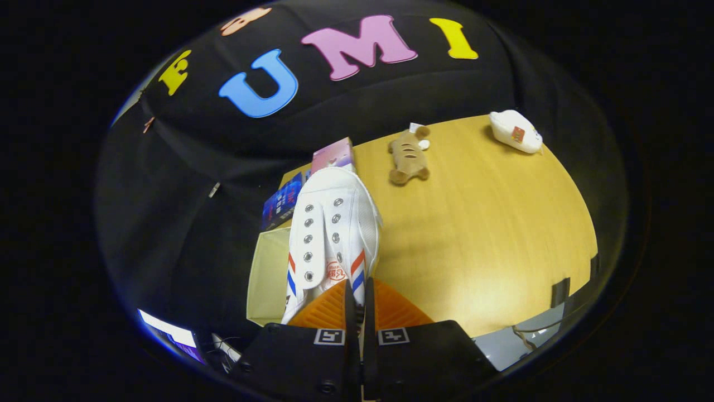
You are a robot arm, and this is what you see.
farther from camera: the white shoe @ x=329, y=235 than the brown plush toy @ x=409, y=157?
No
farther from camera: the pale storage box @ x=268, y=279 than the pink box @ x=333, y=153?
No
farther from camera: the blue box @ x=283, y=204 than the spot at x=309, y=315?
Yes
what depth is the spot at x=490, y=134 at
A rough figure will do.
50 cm or so.
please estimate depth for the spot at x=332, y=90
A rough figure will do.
It's 57 cm away.
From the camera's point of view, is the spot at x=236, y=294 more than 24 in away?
Yes
